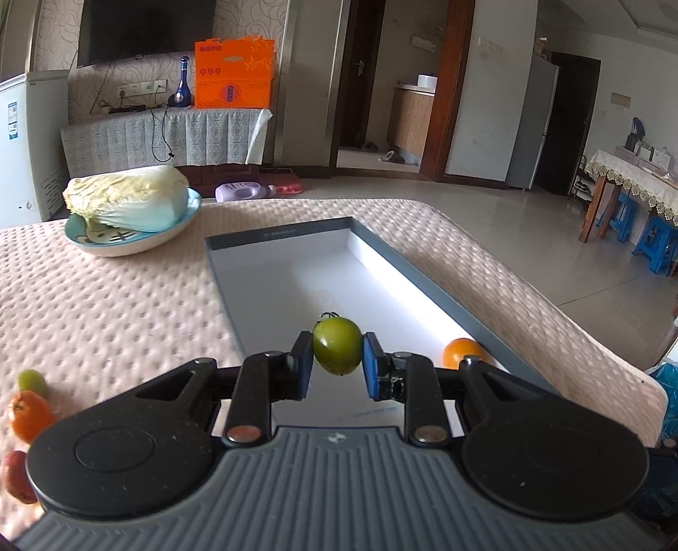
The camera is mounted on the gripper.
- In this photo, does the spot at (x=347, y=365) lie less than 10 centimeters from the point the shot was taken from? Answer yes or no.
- no
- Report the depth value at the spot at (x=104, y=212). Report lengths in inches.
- 12.5 inches
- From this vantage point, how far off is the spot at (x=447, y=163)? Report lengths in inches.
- 98.2 inches
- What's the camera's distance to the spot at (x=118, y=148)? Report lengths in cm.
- 130.0 centimeters
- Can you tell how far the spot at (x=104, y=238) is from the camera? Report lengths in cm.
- 33.8 centimeters
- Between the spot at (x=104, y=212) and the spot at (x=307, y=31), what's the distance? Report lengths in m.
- 1.921 meters
